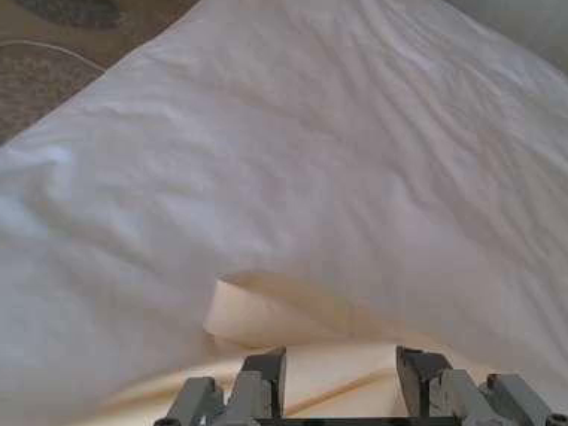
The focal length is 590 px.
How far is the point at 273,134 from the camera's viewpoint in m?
0.578

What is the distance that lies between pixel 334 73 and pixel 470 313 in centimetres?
40.0

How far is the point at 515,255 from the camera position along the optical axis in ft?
1.925

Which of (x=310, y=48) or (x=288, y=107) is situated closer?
(x=288, y=107)

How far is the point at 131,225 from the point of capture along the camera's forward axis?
16.59 inches

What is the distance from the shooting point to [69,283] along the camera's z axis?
14.14 inches

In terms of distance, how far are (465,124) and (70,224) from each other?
613 mm

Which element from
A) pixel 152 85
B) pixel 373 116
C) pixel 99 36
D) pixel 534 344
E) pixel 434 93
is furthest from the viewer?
pixel 99 36

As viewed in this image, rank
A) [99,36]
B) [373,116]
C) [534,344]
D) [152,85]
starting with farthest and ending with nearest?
[99,36] > [373,116] > [152,85] > [534,344]

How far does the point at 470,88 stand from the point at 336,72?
0.319 m

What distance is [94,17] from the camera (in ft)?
6.551

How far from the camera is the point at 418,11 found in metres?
1.213

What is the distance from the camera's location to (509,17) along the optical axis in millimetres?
3179

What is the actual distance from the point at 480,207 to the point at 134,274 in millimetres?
411

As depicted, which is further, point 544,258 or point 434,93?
point 434,93

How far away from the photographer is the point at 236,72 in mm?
653

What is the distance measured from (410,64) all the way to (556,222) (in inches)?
14.65

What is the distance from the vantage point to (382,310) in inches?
18.11

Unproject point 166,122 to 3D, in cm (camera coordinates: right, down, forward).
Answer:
(-10.3, -7.9, 52.6)

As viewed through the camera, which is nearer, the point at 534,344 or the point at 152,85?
the point at 534,344

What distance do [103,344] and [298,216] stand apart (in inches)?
8.36

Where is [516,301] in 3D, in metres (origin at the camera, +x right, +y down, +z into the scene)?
(0.214, 0.082, 0.528)

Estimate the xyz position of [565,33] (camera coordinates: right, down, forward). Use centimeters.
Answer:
(154.5, -98.5, 316.5)
